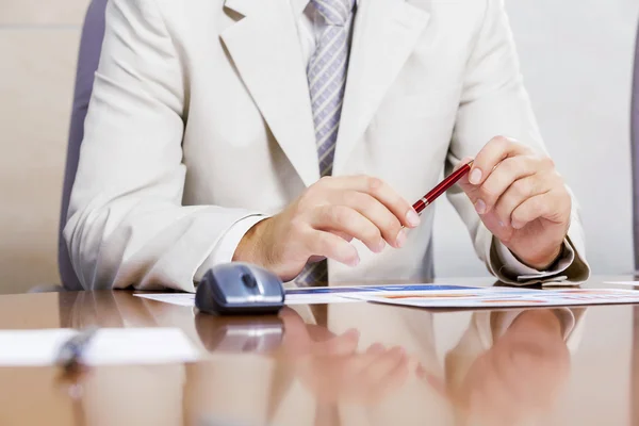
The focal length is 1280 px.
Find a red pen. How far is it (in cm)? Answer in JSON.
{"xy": [442, 187], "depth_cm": 119.8}
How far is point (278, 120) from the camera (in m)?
1.470
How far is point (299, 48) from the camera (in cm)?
151.0
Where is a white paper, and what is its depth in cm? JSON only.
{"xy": [313, 293], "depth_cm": 115.1}
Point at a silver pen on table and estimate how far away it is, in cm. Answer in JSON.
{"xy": [75, 348], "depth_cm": 75.6}
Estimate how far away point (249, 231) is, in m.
1.271
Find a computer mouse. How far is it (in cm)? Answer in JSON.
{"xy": [240, 290], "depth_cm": 94.2}
